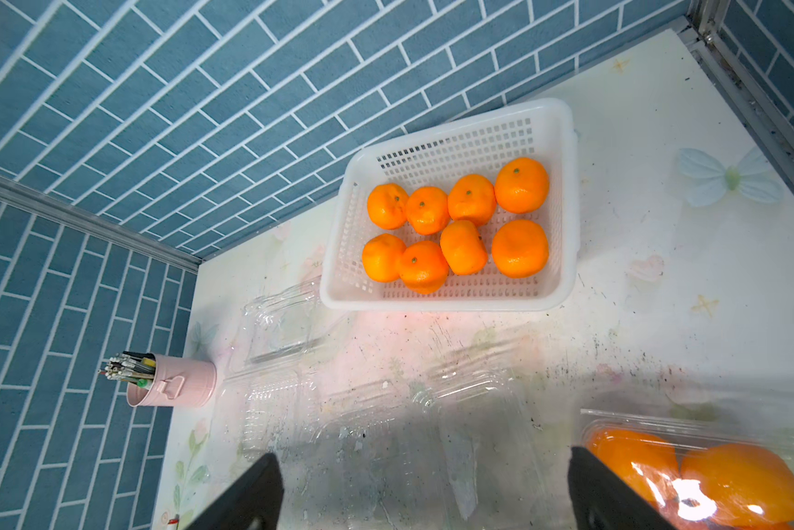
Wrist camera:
Report fingertip-to-orange near (520, 250) range. Report lengths in millimeters.
Answer:
340 mm.
